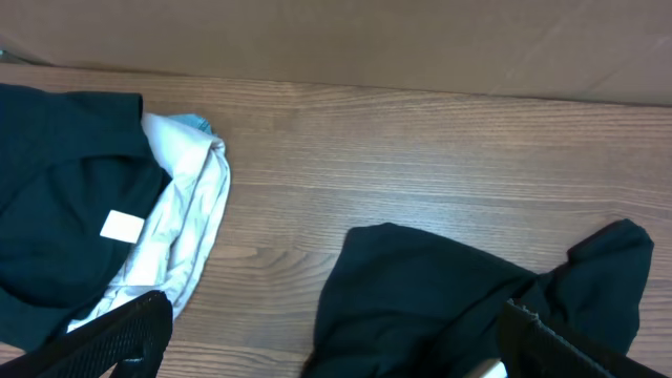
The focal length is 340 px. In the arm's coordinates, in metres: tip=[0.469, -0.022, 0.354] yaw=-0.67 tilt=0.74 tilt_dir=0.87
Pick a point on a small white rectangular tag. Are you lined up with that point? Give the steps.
Small white rectangular tag: at (123, 225)
Going straight down, the gripper lands at: (328, 293)
Offset right in the image: about -0.209 m
Offset up in the image: about 0.065 m
Image right, in the arm's axes = (cos(yaw), sin(yaw)) = (cos(-0.67), sin(-0.67)) = (0.784, -0.621)
Image up, in the arm's axes = (-sin(yaw), cos(yaw)) = (0.621, 0.784)
Move = offset right * image right + offset up * image up = -0.209 * (0.784, -0.621) + 0.065 * (0.621, 0.784) = (-0.123, 0.181) m
New position = tip + move = (0.469, -0.022) + (-0.123, 0.181) = (0.346, 0.159) m
Length of the move = sqrt((-0.123)^2 + 0.181^2) = 0.219 m
Lined up (within 0.02 m)? 0.219 >= 0.02, so no
